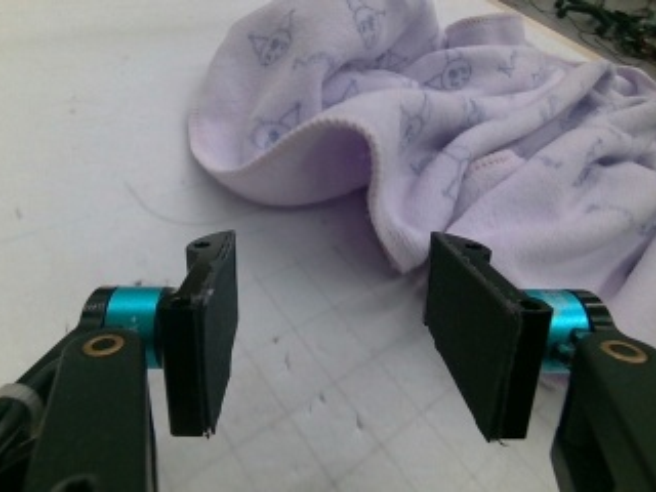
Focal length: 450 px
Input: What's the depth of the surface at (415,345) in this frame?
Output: 6.7 inches
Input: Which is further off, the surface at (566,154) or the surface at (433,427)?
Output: the surface at (566,154)
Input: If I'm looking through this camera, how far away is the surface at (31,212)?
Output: 6.3 inches
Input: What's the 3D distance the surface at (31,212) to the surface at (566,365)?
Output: 7.0 inches
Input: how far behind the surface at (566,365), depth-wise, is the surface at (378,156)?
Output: 2.8 inches
